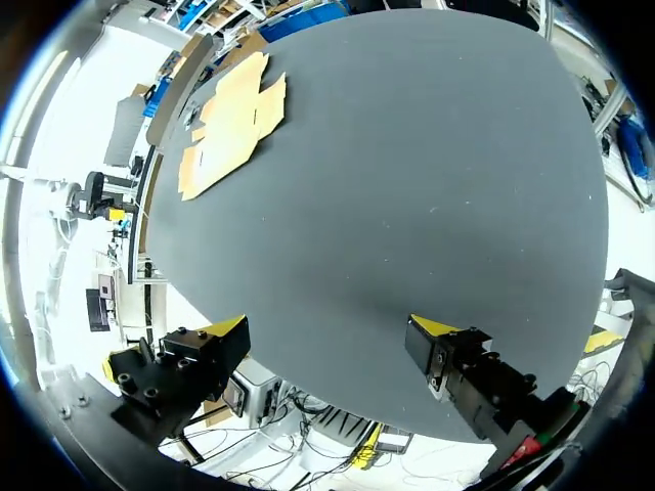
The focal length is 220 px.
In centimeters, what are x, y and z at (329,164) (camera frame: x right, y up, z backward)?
(-0.1, 10.1, -25.4)

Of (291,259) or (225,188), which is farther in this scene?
(225,188)

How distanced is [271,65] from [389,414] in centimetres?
66.2

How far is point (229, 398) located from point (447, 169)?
4.624 ft

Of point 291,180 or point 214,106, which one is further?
point 214,106

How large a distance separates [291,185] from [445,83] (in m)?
0.252

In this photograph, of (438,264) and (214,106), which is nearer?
(438,264)

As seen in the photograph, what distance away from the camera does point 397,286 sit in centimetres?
20.6

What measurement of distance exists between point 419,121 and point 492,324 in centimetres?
23.2

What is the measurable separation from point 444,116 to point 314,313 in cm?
27.9

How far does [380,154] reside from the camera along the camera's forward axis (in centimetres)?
22.3

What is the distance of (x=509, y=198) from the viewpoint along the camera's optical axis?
0.156m

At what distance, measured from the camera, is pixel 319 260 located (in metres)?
0.249

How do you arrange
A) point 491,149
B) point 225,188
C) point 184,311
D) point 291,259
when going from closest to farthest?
point 491,149 < point 291,259 < point 225,188 < point 184,311

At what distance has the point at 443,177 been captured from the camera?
190 millimetres

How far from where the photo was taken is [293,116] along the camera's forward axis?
0.292m

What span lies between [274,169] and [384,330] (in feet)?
0.851

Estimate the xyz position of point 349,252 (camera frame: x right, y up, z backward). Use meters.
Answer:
(0.021, -0.006, -0.233)

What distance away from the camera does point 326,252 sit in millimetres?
246

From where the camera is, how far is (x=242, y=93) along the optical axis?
1.247ft

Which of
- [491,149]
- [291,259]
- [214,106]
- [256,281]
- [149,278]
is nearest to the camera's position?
[491,149]

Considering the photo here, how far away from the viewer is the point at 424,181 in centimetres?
20.0

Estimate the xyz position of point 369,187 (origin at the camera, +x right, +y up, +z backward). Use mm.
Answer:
(44, 64, -227)
